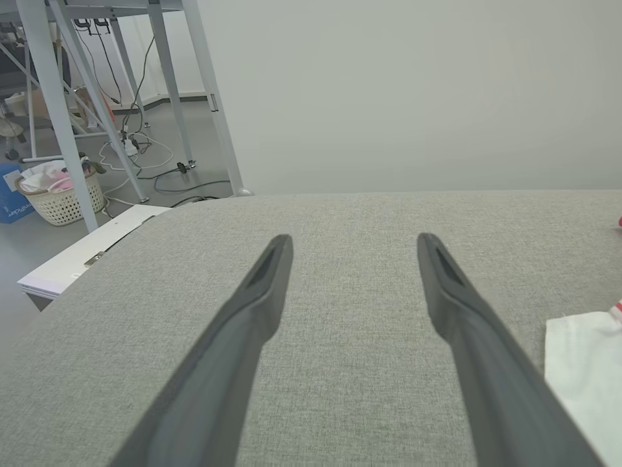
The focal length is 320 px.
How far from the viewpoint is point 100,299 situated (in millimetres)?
320

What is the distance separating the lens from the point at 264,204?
1.448 ft

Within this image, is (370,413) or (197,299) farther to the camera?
(197,299)

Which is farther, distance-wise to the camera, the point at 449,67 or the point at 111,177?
the point at 111,177

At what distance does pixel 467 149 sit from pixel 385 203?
11.90 inches

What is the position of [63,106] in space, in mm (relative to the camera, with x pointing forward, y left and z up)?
(874, 663, 340)

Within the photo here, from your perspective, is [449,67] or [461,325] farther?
[449,67]

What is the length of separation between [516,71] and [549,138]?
0.144 metres

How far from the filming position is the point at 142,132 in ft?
7.145

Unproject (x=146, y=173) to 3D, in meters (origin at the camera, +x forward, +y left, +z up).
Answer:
(1.605, 0.803, 0.295)

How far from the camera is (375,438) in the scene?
6.98 inches

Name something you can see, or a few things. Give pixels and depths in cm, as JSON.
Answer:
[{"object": "white woven basket", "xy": [63, 202], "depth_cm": 118.5}]

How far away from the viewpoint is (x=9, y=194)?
1.292 metres

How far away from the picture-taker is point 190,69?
8.360 ft

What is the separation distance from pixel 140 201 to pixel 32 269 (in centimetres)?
41.8

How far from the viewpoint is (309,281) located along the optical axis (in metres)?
0.285

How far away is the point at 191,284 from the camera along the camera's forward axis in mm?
311

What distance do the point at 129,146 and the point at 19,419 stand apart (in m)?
1.912
